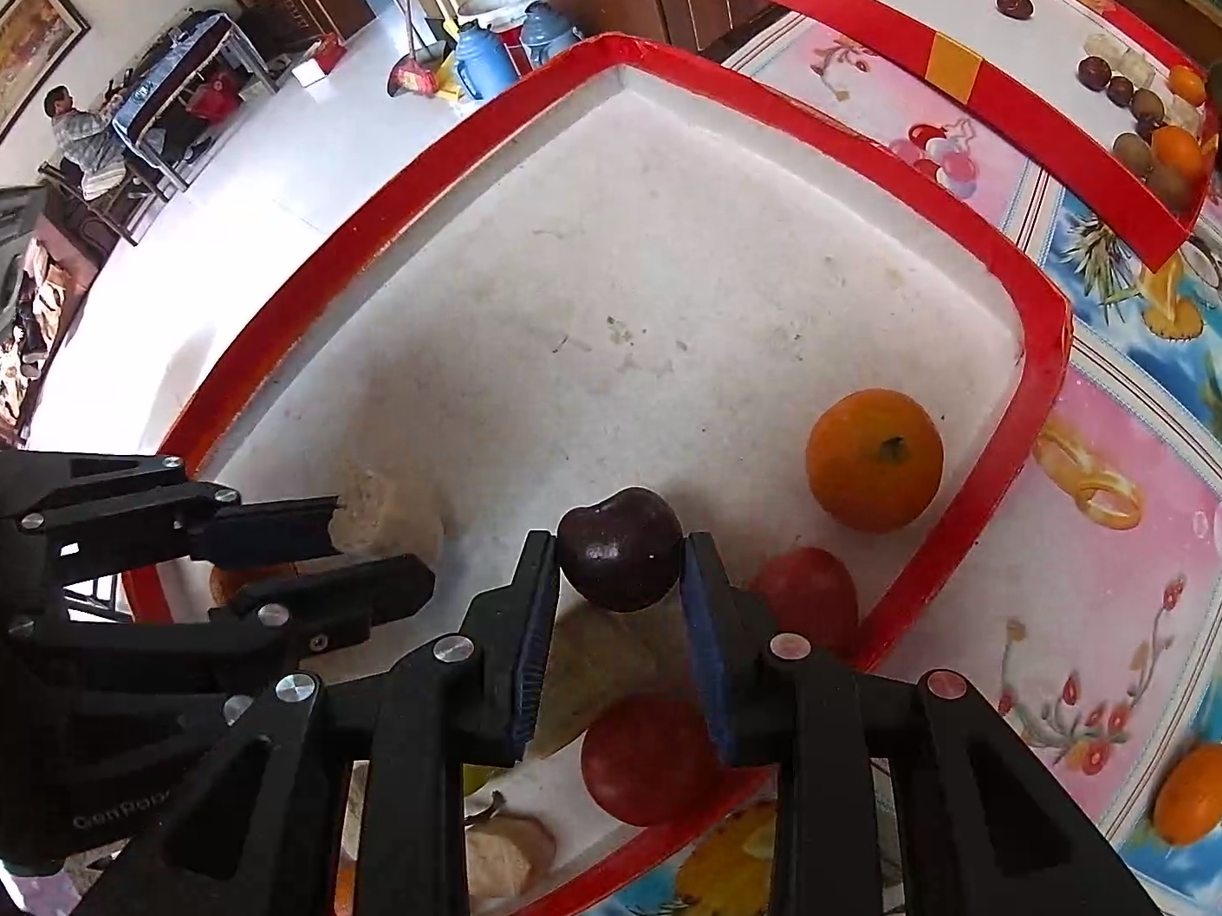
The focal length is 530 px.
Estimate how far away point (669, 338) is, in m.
0.157
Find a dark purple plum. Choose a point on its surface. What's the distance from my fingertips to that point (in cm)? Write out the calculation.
Where the fingertips would meet: at (618, 557), depth ≈ 12.9 cm
Dark purple plum: at (617, 548), depth ≈ 11.0 cm
Forward = object depth − fingertip depth = 11.0 − 12.9 = -1.9 cm
Right of the fingertips ≈ 0.0 cm
Down from the fingertips ≈ -0.7 cm
Straight-line distance = √(forward² + right² + down²) = √((-1.9)² + 0.0² + (-0.7)²) = 2.0 cm
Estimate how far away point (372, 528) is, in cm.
12.4
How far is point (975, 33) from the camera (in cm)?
18.8
